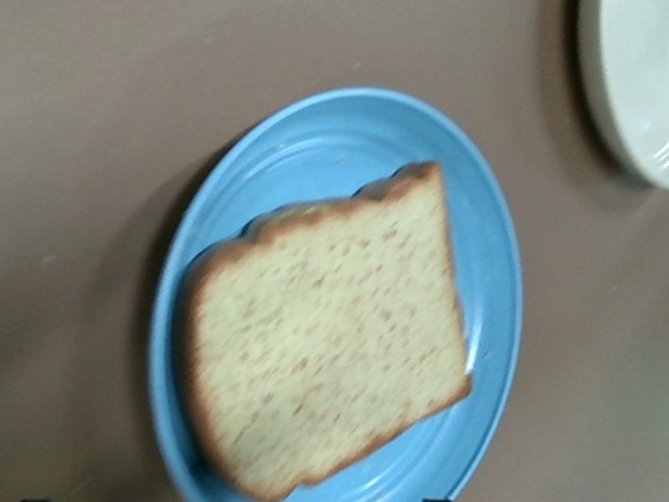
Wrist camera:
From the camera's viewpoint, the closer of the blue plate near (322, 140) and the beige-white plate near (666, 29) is the blue plate.
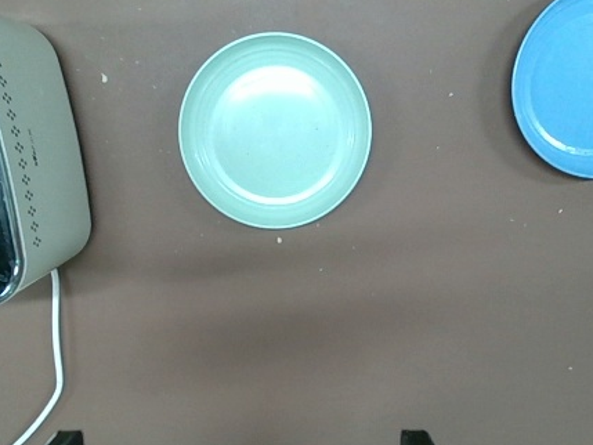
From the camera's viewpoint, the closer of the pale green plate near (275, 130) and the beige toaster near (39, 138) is the beige toaster.
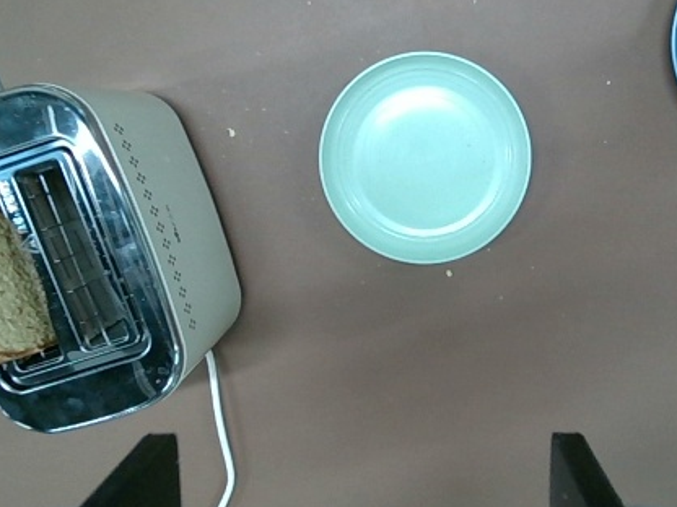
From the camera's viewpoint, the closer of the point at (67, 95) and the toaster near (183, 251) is the point at (67, 95).
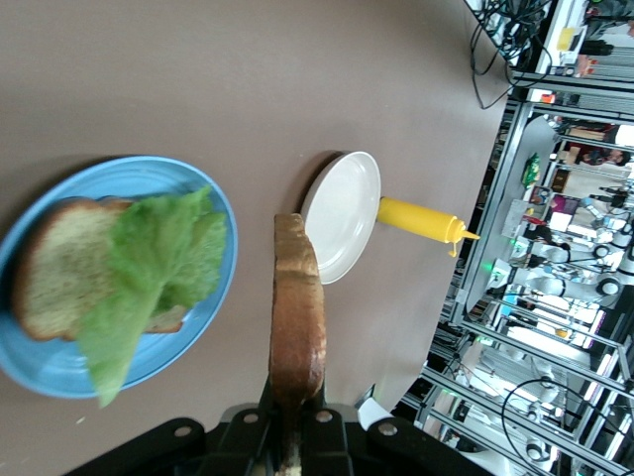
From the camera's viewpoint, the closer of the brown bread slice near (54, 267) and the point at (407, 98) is the brown bread slice near (54, 267).
